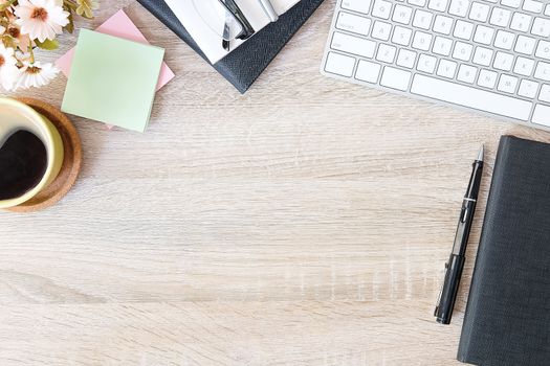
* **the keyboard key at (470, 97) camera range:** 0.885 m
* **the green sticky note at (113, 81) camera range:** 0.894 m
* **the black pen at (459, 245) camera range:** 0.893 m
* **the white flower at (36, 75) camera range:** 0.839 m
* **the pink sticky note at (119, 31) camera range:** 0.899 m
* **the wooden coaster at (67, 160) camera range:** 0.893 m
